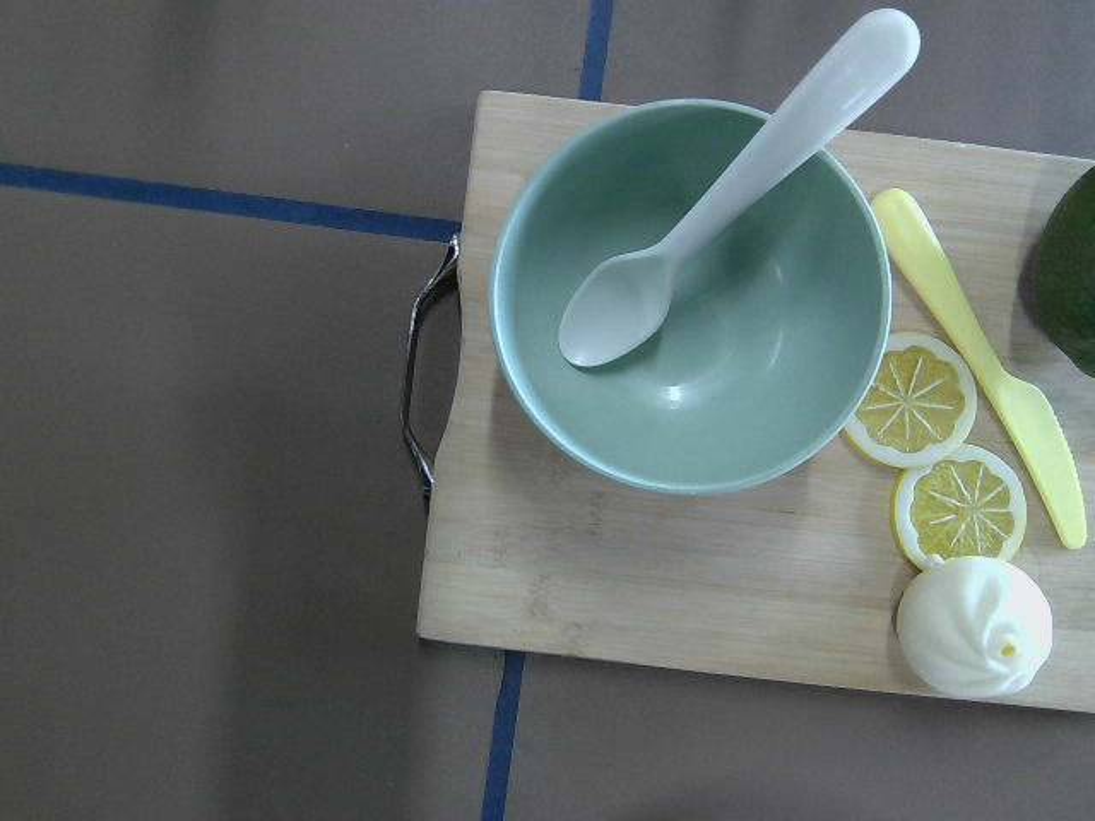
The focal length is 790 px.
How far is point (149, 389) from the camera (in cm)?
35.5
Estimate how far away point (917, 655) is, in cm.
32.4
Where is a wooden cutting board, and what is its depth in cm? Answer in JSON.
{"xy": [777, 580], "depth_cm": 34.4}
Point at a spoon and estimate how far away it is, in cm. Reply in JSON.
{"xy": [618, 308], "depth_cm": 31.0}
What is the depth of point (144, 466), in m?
0.355
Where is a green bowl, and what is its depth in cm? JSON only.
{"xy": [762, 360], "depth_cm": 31.1}
